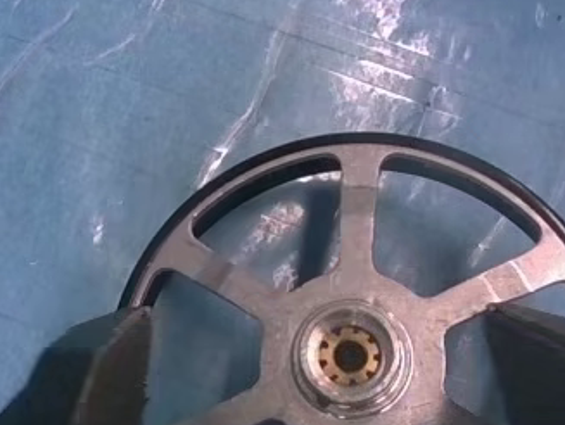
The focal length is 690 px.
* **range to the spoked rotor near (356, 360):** 11.1 cm
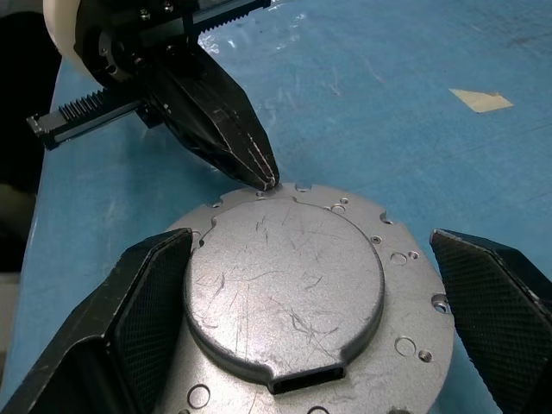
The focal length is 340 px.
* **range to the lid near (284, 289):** 8.4 cm
